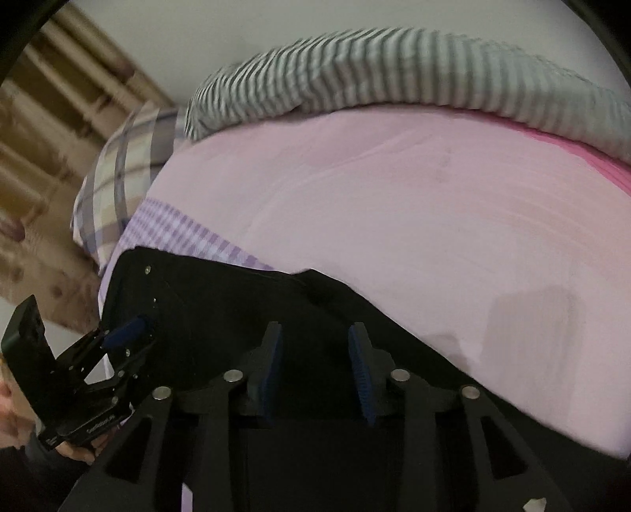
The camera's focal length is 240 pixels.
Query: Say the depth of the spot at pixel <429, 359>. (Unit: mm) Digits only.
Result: 129
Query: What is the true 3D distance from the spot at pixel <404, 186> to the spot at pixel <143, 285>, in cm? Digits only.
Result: 29.6
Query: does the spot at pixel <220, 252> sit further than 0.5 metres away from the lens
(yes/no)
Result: No
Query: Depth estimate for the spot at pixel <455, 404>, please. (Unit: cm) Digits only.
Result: 6.1
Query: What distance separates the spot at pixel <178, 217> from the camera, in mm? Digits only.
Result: 342
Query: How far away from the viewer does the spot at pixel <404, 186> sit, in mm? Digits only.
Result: 199
